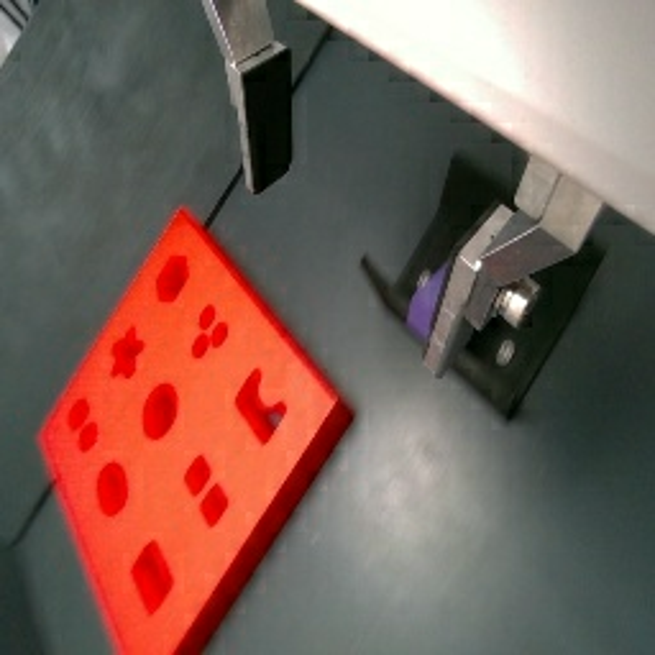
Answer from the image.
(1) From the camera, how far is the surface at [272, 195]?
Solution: About 0.424 m.
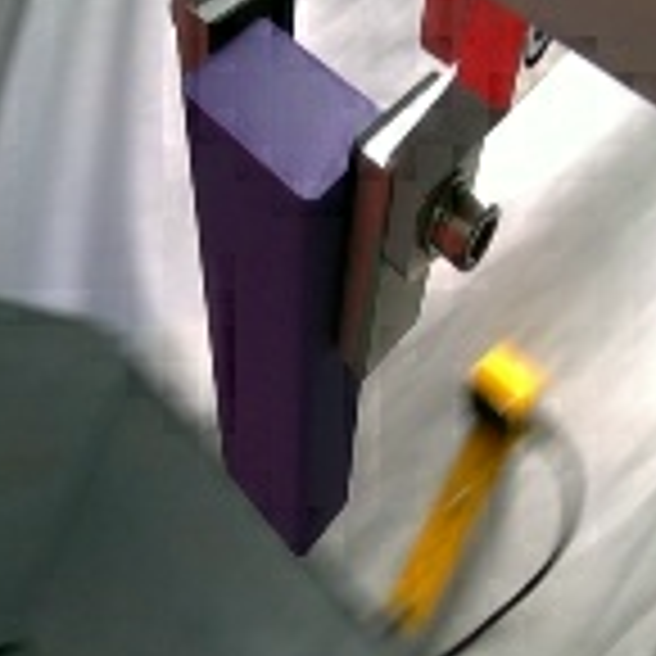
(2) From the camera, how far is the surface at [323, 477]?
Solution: About 0.160 m.
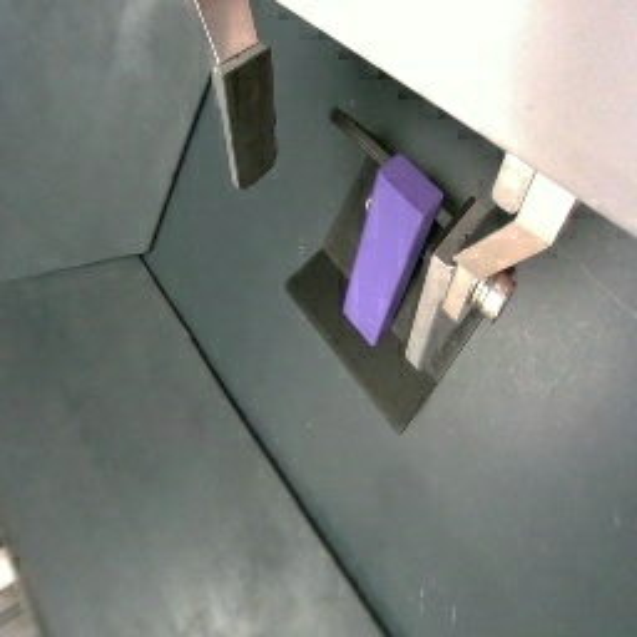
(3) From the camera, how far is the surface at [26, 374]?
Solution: About 0.386 m.
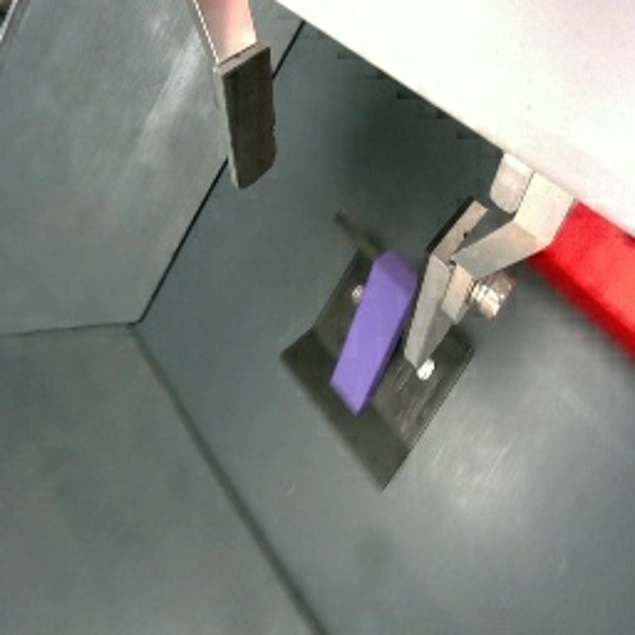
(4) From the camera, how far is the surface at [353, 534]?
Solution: About 0.339 m.
